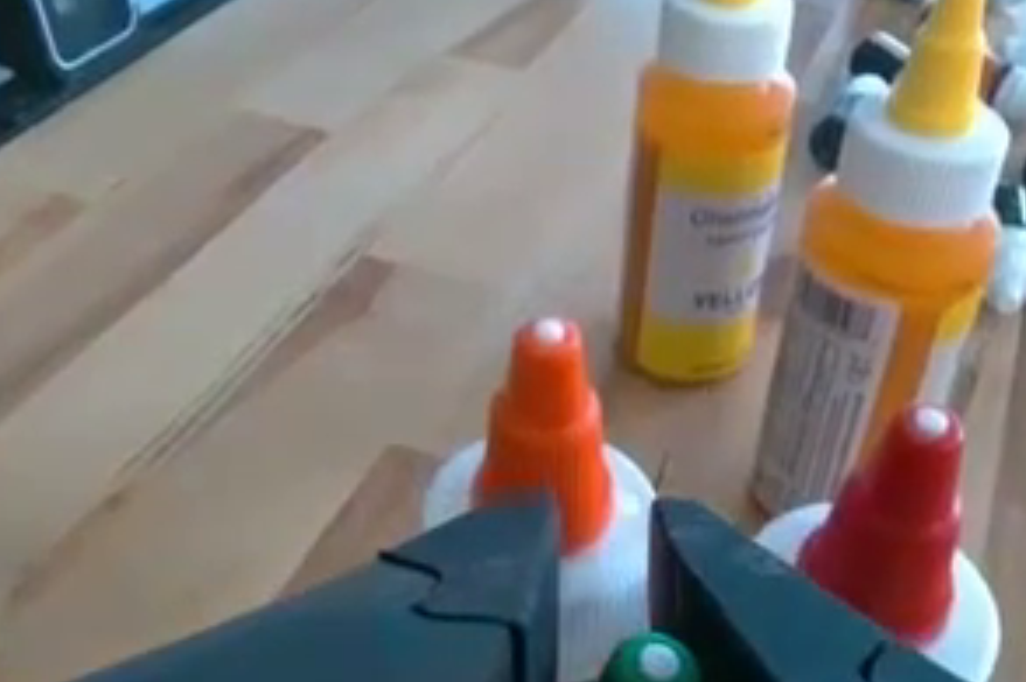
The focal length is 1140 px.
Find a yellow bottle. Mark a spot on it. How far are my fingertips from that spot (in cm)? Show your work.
Where the fingertips would meet: pixel (613, 539), depth ≈ 10.9 cm
Yellow bottle: pixel (712, 82), depth ≈ 23.4 cm
Forward = object depth − fingertip depth = 23.4 − 10.9 = 12.5 cm
Right of the fingertips ≈ 3.3 cm
Down from the fingertips ≈ -7.3 cm
Straight-line distance = √(forward² + right² + down²) = √(12.5² + 3.3² + (-7.3)²) = 14.8 cm
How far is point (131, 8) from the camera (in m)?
0.411
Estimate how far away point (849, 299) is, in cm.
20.8
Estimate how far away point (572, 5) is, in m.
0.459
